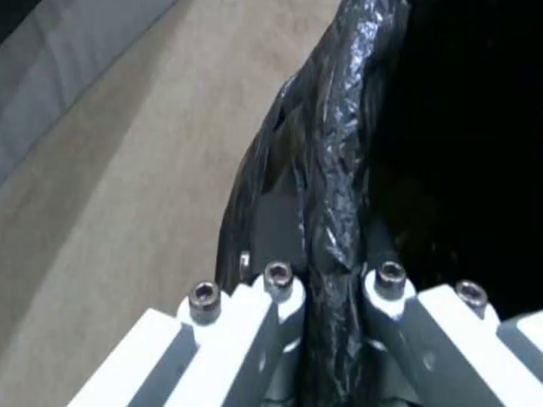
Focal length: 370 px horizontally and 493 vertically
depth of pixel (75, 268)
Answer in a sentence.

The camera sees pixel (75, 268) at a depth of 501 mm.

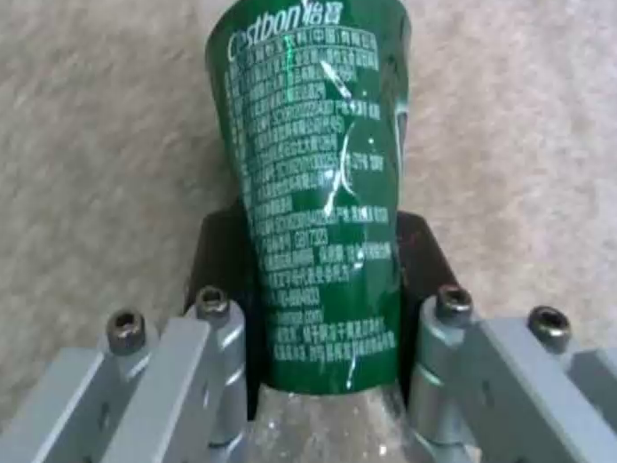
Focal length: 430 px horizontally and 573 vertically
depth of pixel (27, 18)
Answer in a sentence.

The camera sees pixel (27, 18) at a depth of 119 mm.

